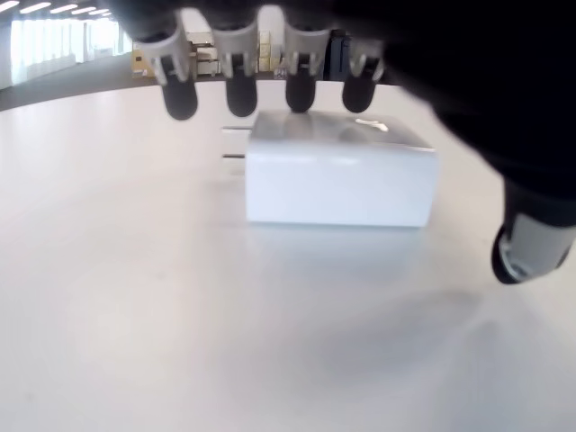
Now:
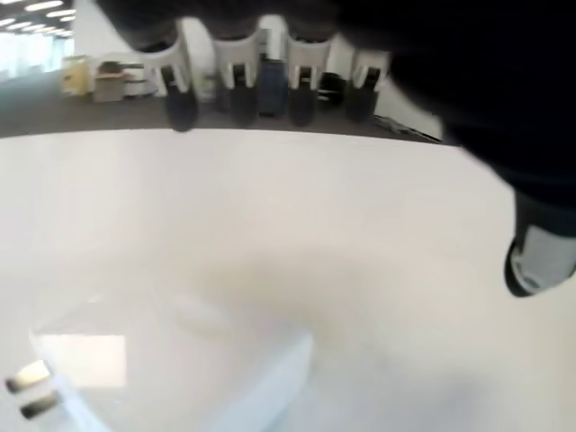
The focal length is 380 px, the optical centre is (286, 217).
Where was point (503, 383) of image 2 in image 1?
out of view
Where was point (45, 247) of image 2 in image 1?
[125, 155]
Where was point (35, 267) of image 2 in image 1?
[113, 170]
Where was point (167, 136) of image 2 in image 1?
hidden
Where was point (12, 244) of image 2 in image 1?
[87, 158]
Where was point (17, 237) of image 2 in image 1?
[93, 152]
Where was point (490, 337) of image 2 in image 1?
out of view
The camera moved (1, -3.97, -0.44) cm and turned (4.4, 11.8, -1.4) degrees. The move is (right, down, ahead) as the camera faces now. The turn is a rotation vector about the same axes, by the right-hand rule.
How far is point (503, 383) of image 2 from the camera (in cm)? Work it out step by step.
Match in image 1: out of view, so can't triangulate
Depth ≈ 12.4 cm
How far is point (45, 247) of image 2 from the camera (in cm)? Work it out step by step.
Match in image 1: (125, 155)
Lens distortion: too large to triangulate
Depth ≈ 17.7 cm
